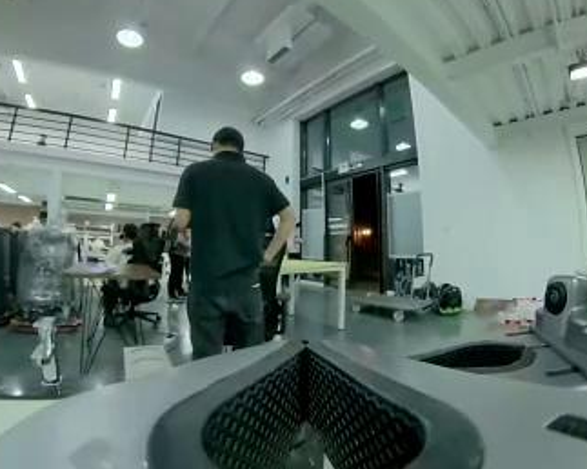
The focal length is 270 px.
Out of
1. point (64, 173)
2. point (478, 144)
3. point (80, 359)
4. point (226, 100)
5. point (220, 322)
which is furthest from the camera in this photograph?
point (226, 100)

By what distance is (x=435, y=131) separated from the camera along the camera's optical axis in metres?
3.844

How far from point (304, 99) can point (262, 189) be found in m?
5.315

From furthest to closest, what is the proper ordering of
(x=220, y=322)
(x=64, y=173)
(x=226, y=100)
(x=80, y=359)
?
(x=226, y=100), (x=64, y=173), (x=80, y=359), (x=220, y=322)

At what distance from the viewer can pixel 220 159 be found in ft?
3.985

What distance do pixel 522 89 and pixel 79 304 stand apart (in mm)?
5353

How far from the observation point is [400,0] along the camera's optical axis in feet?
4.715

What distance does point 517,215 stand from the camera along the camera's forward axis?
3044 millimetres

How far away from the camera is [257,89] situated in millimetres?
6200

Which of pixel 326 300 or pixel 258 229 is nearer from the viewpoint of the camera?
pixel 258 229

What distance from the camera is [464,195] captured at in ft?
11.674

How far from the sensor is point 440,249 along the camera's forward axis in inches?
149.41

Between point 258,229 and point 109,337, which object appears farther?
point 109,337

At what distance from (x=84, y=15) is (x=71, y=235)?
15.052 feet

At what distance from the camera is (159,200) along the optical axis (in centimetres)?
542.6

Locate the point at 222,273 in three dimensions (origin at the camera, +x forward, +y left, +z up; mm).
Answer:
(1155, 301, -169)

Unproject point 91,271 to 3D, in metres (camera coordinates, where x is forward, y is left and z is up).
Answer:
(1.429, 1.192, -0.241)

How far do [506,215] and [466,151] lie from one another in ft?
3.571

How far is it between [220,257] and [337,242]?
4685mm

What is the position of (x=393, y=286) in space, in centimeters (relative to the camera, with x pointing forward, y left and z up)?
(480.8, -180.3, -95.9)

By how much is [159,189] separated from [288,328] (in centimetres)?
412.8

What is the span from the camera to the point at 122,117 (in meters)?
5.324

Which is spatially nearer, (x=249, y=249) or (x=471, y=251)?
(x=249, y=249)
